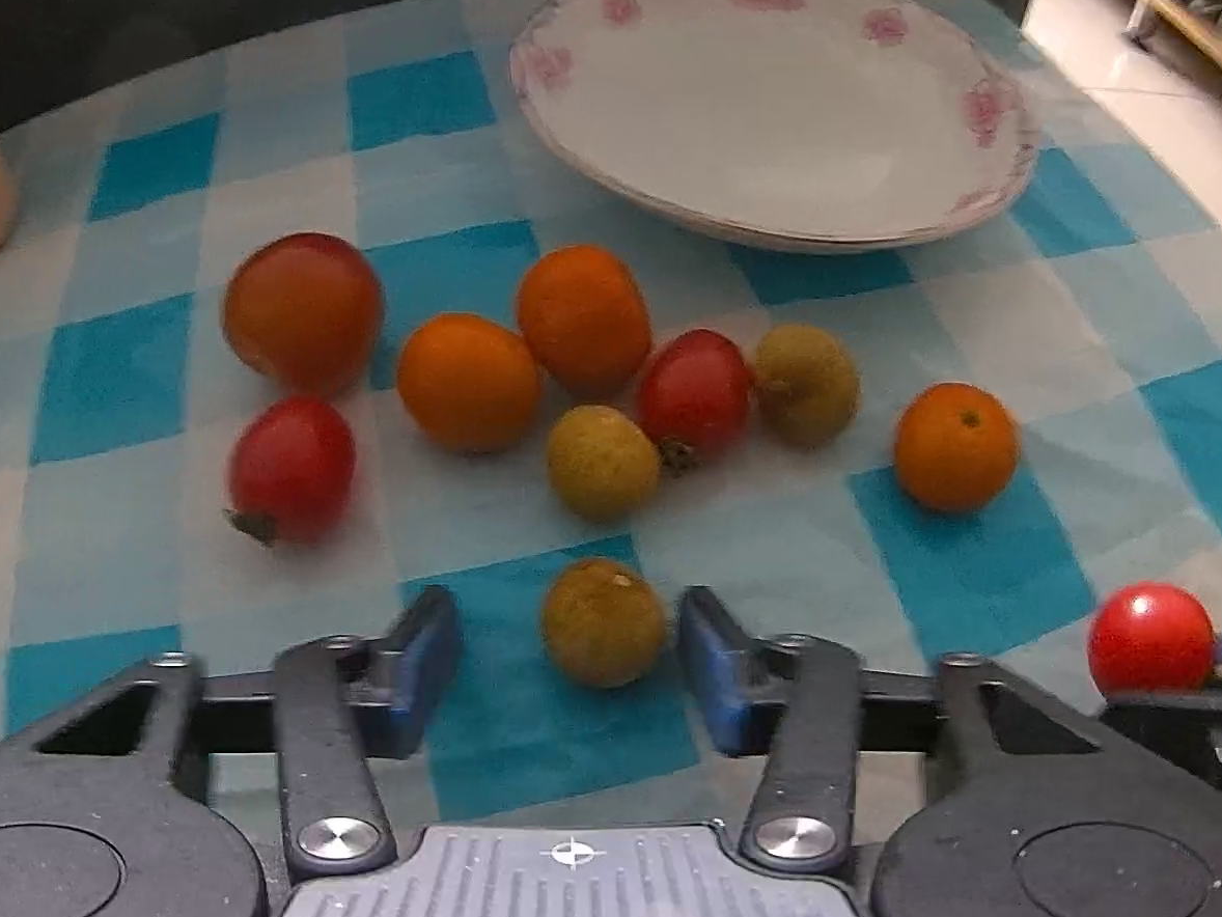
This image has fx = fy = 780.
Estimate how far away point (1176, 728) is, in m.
0.096
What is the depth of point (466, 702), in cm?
16.0
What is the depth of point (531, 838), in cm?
6.3
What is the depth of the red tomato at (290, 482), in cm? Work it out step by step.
True size ~ 3.3 cm
Endpoints: (290, 398), (290, 539)
Size in the image = 539 - 398 = 141 px
Depth = focal length * true size / size in the image = 780 * 3.3 / 141 = 18.3 cm
